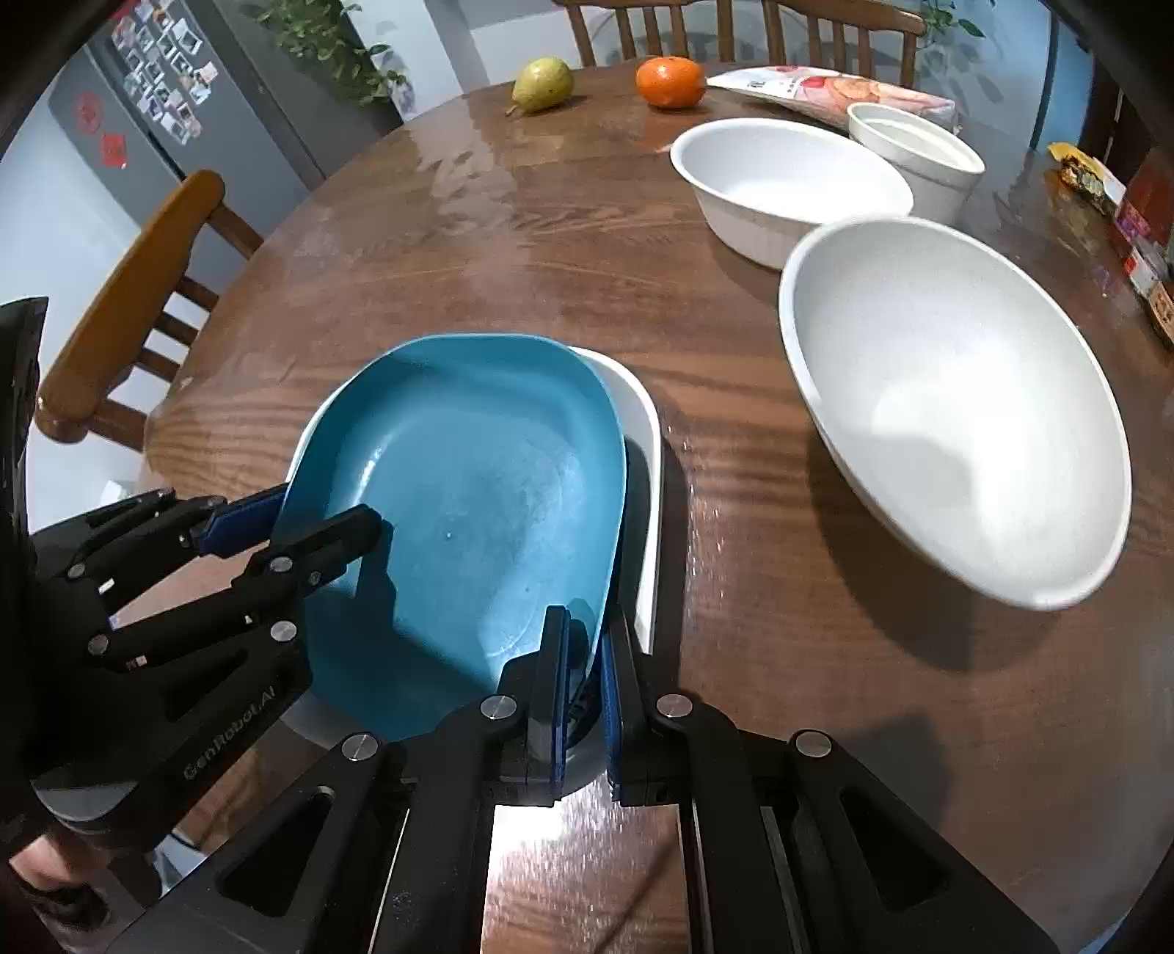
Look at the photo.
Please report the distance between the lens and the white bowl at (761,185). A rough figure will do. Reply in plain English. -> About 19 cm from the camera.
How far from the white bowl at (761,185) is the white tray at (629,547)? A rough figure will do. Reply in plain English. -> I get 22 cm.
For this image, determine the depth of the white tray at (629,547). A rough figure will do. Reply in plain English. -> It's 13 cm away.
